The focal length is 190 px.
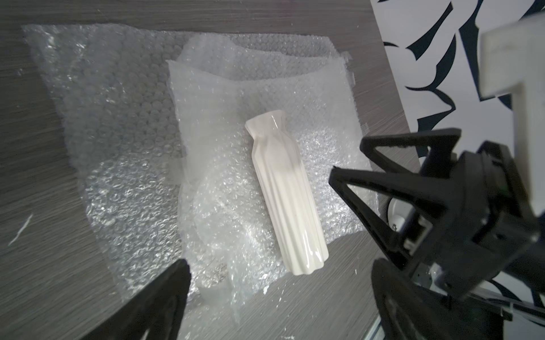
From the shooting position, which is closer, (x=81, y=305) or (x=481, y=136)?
(x=81, y=305)

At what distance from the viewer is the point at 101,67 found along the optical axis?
18.6 cm

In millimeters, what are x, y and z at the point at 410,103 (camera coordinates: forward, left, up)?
(564, -391, 165)

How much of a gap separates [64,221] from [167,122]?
11.9 centimetres

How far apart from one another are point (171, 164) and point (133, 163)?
34 mm

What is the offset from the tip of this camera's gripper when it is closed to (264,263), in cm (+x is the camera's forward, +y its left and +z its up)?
(16.2, 1.8, -7.6)

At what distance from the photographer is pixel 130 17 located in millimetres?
206

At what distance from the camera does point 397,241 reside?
0.430 feet

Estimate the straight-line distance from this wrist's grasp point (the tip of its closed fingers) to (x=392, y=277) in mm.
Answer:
51

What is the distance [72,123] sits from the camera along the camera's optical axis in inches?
6.79

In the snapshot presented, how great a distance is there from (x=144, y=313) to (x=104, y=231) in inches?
6.26

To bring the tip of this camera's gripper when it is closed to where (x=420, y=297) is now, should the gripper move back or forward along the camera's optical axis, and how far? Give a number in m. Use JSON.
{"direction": "back", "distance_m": 0.027}

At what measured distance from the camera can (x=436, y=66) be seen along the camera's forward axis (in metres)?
0.49

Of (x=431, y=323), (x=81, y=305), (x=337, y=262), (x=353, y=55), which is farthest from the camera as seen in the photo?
(x=353, y=55)

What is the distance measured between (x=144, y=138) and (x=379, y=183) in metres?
0.22

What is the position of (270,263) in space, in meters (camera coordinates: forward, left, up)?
(0.262, 0.009, -0.130)

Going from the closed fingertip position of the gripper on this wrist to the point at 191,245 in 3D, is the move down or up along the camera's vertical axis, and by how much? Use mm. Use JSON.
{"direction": "down", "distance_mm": 35}

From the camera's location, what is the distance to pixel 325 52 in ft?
1.22

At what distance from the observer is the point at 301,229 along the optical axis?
22.3 centimetres

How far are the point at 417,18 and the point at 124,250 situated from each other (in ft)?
2.37

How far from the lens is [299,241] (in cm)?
22.0

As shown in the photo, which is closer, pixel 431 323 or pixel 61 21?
pixel 431 323

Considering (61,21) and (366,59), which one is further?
(366,59)

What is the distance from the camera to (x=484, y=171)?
0.12 m

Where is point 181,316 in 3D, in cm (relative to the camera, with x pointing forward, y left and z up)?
(9.1, 4.6, -6.9)

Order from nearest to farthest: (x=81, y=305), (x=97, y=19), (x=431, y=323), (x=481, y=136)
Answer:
(x=431, y=323) < (x=81, y=305) < (x=97, y=19) < (x=481, y=136)
